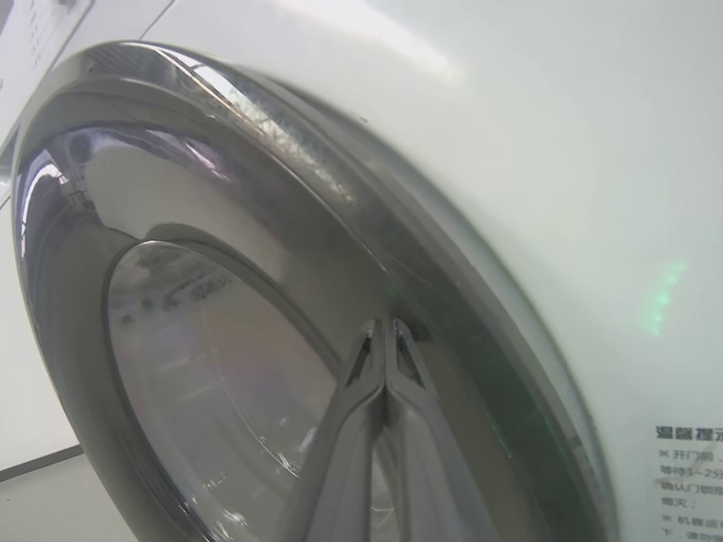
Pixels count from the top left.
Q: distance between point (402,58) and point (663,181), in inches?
3.5 inches
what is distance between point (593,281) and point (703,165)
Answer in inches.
1.7 inches
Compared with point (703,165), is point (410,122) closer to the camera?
No
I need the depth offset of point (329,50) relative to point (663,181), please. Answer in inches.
1.7 inches
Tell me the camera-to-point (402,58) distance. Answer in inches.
5.1 inches
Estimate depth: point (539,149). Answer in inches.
4.6 inches
